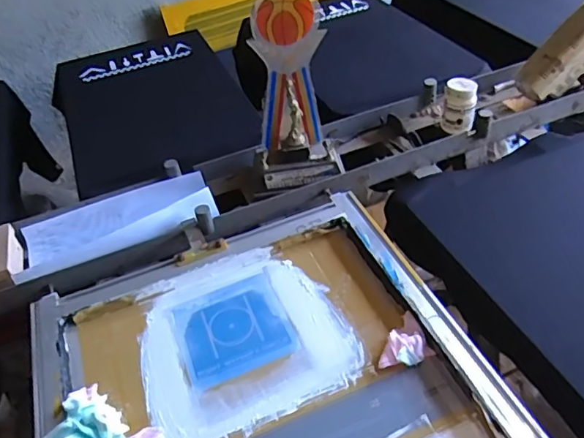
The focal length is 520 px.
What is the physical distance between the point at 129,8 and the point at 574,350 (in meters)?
2.087

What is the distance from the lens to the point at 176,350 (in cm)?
73.0

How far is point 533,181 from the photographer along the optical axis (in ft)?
3.141

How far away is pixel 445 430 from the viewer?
61.6 centimetres

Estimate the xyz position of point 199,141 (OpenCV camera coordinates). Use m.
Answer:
(-0.205, -0.172, 1.141)

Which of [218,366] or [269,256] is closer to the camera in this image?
[218,366]

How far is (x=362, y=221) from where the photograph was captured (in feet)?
2.807

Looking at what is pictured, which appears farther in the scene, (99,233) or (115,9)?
(115,9)

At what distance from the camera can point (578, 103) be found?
107.7 centimetres

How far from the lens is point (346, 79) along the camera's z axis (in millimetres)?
1745

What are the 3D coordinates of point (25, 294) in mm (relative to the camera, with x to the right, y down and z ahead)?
(-419, 118, 814)

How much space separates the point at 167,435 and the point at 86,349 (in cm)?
19.2

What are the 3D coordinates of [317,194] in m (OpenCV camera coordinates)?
(0.045, -0.044, 0.938)

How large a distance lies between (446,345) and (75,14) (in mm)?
2078

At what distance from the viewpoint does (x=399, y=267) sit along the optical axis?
0.770 meters

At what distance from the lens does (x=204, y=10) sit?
86.64 inches

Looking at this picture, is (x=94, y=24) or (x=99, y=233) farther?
(x=94, y=24)

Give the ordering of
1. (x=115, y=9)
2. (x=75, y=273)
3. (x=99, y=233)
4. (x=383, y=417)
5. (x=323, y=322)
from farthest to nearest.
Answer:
(x=115, y=9) → (x=99, y=233) → (x=75, y=273) → (x=323, y=322) → (x=383, y=417)

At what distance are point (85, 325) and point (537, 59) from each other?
1.012 metres

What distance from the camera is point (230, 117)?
1.160 m

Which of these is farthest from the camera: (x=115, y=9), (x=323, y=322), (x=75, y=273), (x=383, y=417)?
(x=115, y=9)

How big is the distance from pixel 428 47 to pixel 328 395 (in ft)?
3.715

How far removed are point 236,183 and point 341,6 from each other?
0.948m
